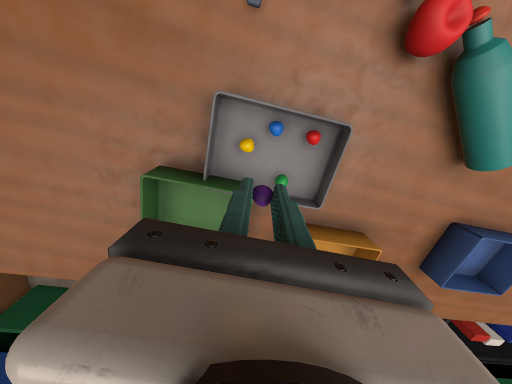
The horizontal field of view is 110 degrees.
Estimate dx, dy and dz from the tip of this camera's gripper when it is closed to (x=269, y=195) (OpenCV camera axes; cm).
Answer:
(0.7, 0.4, -0.9)

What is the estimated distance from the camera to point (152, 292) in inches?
1.80

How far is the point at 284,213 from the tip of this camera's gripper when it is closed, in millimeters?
64

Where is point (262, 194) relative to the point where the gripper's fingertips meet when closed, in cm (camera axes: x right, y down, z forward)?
(0.0, 0.3, -1.2)

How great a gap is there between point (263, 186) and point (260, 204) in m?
0.02

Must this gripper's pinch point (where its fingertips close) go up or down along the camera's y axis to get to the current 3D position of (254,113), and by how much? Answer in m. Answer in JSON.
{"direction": "up", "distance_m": 0.117}

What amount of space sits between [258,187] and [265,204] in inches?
0.72

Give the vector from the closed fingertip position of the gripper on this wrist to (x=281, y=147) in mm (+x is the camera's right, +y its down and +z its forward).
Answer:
(35, -72, 106)

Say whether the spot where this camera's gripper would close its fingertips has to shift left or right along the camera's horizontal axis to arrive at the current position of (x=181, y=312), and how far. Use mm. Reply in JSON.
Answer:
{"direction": "left", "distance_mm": 24}

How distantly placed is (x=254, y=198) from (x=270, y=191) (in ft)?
0.06

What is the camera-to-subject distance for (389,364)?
0.137 ft

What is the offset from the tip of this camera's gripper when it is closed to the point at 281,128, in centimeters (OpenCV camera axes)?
(3.1, -9.2, 7.7)

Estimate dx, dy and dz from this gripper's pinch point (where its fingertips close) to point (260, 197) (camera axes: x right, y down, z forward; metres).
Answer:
(-0.002, 0.006, -0.012)

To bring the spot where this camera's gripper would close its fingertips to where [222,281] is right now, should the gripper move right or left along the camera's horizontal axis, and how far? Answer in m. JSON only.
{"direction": "left", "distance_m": 0.016}

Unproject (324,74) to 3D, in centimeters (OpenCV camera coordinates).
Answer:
(9.8, -16.9, 25.9)

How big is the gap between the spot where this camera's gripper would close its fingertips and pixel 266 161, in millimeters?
125

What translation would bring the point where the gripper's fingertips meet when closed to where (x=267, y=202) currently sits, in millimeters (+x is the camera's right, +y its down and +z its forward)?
(5, 11, -7)

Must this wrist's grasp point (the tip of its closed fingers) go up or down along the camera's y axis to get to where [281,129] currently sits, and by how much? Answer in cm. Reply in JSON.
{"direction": "up", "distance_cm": 9.1}

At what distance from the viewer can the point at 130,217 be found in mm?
329

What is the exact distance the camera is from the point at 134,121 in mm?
269
